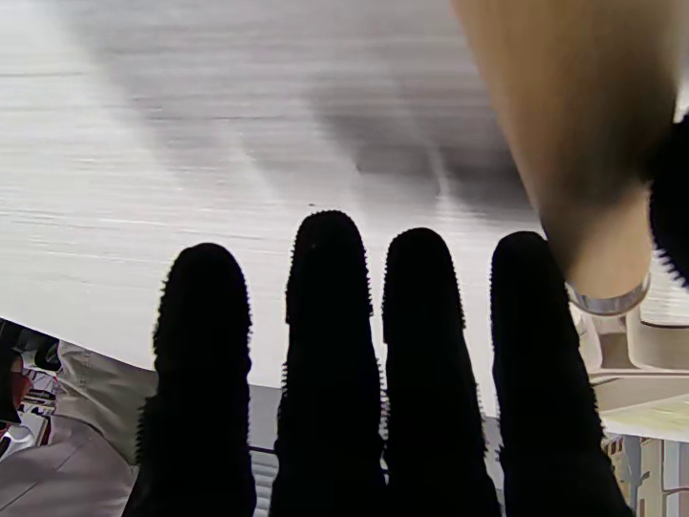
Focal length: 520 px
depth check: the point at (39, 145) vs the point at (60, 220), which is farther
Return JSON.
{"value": "point at (60, 220)"}
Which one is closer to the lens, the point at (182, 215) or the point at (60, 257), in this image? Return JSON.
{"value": "point at (182, 215)"}
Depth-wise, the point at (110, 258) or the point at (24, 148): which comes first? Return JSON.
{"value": "point at (24, 148)"}
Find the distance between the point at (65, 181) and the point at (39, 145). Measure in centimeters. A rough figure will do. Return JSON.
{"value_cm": 2}
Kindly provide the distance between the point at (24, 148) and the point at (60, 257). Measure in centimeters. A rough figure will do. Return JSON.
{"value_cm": 10}
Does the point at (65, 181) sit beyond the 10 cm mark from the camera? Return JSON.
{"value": true}
